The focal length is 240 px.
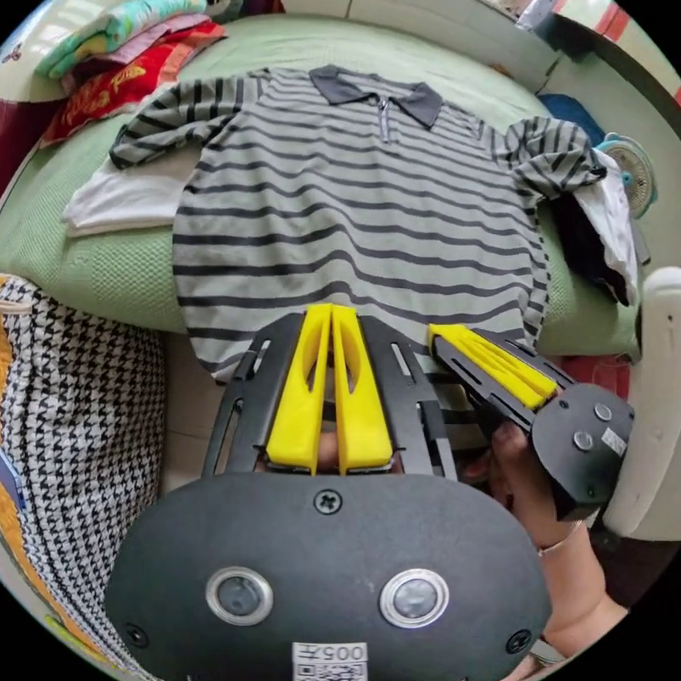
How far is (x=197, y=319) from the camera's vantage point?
8.54 inches

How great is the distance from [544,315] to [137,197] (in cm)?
60.9

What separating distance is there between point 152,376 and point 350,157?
61.4 cm

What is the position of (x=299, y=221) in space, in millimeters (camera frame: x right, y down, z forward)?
(-45, -131, 243)

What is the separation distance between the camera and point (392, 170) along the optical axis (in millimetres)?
275

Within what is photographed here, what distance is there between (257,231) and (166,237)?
11.5 centimetres

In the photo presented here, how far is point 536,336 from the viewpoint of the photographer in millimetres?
284

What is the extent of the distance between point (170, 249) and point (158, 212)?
56mm

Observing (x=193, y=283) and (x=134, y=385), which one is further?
(x=134, y=385)

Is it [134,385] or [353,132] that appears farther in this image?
[134,385]

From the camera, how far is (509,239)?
0.29 metres

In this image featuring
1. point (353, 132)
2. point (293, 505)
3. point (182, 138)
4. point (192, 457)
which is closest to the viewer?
point (293, 505)

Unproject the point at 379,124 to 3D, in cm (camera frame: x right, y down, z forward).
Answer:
(6.8, -34.8, 28.7)

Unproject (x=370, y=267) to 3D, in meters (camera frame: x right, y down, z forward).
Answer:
(0.032, -0.079, 0.250)

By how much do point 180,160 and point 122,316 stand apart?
0.743 ft

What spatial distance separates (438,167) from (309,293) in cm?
29.3

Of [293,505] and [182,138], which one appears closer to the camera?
[293,505]

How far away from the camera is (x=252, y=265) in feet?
0.74

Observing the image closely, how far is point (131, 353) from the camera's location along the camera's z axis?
386 millimetres

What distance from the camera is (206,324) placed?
217mm

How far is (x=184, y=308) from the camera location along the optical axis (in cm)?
21.8

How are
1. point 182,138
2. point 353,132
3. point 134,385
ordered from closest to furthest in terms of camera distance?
point 182,138 < point 353,132 < point 134,385

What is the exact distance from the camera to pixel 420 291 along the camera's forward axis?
0.26 meters
